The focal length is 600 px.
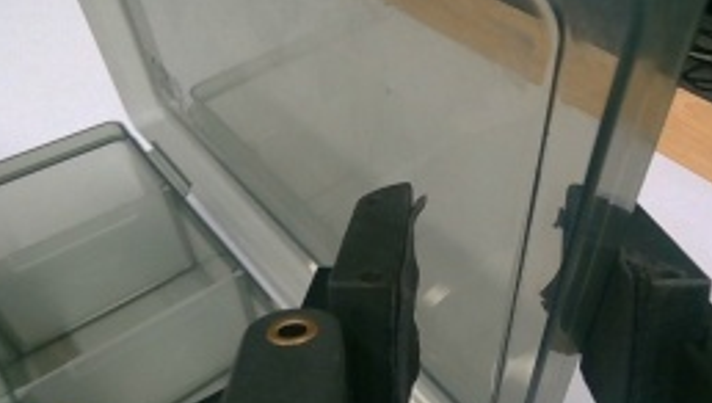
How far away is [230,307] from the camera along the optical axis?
0.190 metres

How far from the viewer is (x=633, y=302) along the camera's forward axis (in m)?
0.070

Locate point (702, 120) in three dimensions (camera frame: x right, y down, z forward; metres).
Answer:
(0.208, -0.049, 0.336)

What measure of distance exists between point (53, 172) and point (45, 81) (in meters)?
0.132

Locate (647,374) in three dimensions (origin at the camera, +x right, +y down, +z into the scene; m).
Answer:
(0.036, 0.022, 0.071)

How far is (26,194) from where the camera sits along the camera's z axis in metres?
0.232

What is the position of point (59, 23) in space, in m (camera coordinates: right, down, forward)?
(-0.178, -0.108, 0.389)

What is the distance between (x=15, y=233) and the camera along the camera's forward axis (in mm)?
233

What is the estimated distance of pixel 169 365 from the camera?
0.618 feet

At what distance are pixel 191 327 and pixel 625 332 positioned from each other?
14.0 cm

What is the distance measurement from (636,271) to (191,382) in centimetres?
16.2

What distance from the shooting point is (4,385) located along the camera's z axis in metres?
0.207

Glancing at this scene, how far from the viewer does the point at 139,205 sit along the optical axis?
8.27 inches

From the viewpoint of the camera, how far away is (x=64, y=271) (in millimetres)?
207

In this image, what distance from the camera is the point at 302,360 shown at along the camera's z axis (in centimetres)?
6.4
